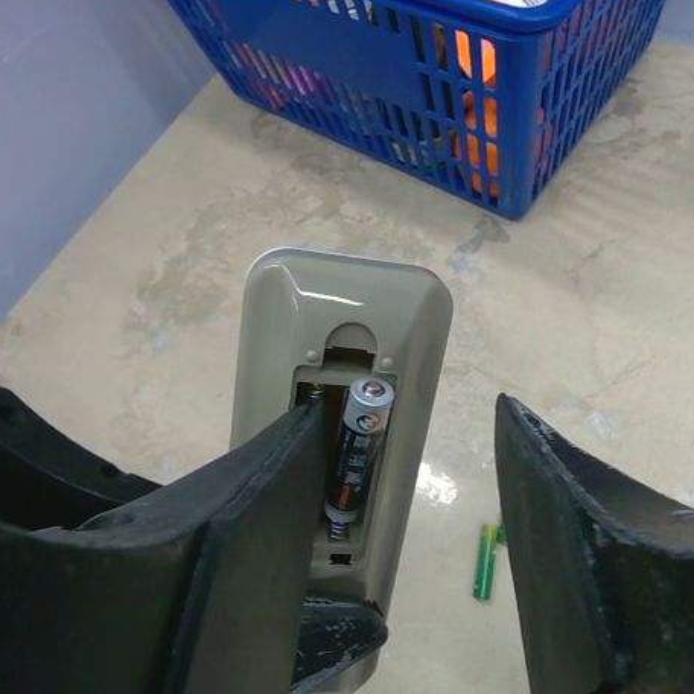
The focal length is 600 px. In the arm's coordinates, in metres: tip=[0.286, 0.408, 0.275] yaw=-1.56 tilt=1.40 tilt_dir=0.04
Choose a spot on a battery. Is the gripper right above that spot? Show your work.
Battery: at (370, 397)
Where the gripper would land: (405, 409)
Offset right in the picture ~ -0.004 m
Offset up in the picture ~ -0.003 m
Picture right, in the arm's axes = (cos(yaw), sin(yaw)) = (cos(-1.56), sin(-1.56)) = (0.011, -1.000)
Picture up, in the arm's axes = (-sin(yaw), cos(yaw)) = (1.000, 0.011)
Move = offset right * picture right + offset up * picture up = -0.004 * (0.011, -1.000) + (-0.003) * (1.000, 0.011) = (-0.003, 0.004) m
New position = tip + move = (0.286, 0.408) + (-0.003, 0.004) = (0.283, 0.412) m
Distance to move = sqrt((-0.003)**2 + 0.004**2) = 0.005 m
Lined up (within 0.02 m)? 0.005 < 0.02, so yes
